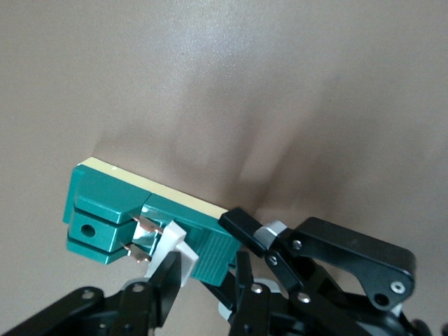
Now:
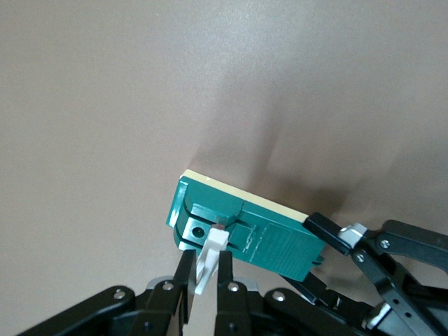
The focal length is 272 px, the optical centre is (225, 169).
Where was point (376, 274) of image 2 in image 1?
[289, 278]
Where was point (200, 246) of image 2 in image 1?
[92, 247]
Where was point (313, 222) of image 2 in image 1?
[228, 220]
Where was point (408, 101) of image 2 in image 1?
[334, 81]
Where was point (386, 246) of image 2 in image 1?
[298, 247]
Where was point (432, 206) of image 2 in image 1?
[364, 200]
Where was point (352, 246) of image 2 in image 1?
[267, 247]
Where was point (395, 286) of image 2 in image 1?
[305, 293]
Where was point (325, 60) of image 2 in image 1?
[241, 30]
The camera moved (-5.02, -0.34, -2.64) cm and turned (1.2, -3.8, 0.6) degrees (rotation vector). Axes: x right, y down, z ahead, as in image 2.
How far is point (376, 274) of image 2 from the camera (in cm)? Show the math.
In image 1: (289, 278)
Lens distortion: small
Corrected for the turn = (289, 278) rotated by (-1.2, 3.8, -0.6) degrees = (310, 286)
Parallax in x = 310 - 376 = -66 px
Pixels from centre = 310 - 225 = 85 px
Depth = (focal length * move right - pixels from centre * move ahead) / parallax = (272 * (-5.02) - 85 * (-2.64)) / (-66) = (-1365.44 - (-224.4)) / (-66) = -1141.04 / (-66) = 17.3 cm
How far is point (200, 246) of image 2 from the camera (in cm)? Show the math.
In image 1: (92, 247)
Lens distortion: small
Corrected for the turn = (92, 247) rotated by (-1.2, 3.8, -0.6) degrees = (114, 252)
Parallax in x = 114 - 200 = -86 px
Pixels from centre = 114 - 225 = -111 px
Depth = (focal length * move right - pixels from centre * move ahead) / parallax = (272 * (-5.02) - (-111) * (-2.64)) / (-86) = (-1365.44 - 293.04) / (-86) = -1658.48 / (-86) = 19.3 cm
